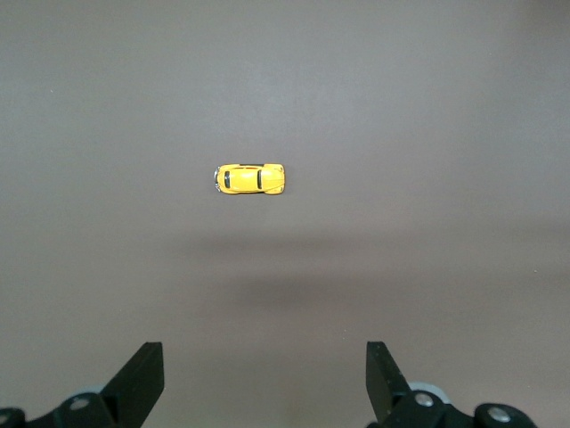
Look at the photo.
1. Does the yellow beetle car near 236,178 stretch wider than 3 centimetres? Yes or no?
Yes
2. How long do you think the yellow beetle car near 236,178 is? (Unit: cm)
10.8
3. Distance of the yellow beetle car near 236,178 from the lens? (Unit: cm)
52.5
